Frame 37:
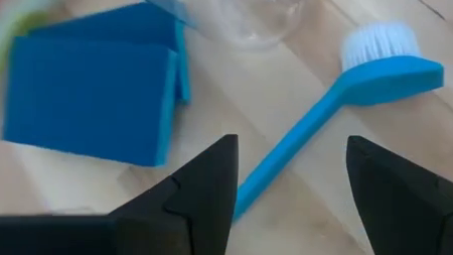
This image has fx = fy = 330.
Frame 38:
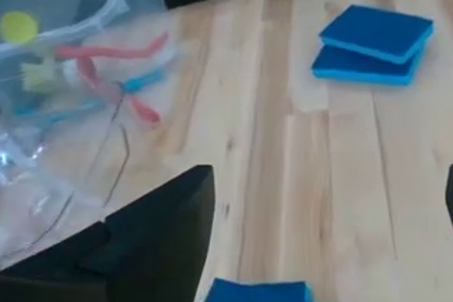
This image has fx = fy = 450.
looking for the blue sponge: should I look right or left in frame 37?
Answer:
left
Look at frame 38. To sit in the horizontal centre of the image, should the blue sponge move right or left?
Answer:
left
